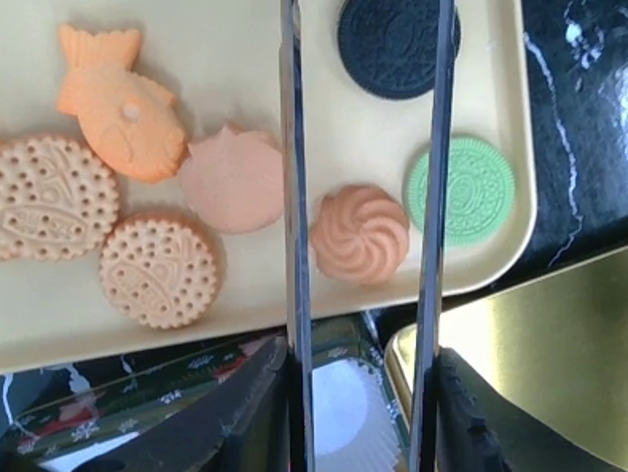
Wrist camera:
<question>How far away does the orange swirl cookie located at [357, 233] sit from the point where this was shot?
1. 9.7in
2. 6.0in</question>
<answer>1</answer>
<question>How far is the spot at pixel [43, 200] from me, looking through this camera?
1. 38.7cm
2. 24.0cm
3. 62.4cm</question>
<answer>2</answer>
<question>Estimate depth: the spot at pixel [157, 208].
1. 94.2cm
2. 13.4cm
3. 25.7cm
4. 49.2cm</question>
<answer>3</answer>
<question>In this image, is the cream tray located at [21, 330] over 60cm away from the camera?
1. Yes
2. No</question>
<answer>2</answer>
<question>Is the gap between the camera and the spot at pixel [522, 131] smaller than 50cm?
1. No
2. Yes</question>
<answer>2</answer>
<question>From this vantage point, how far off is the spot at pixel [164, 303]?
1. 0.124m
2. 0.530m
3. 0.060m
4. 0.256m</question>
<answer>4</answer>
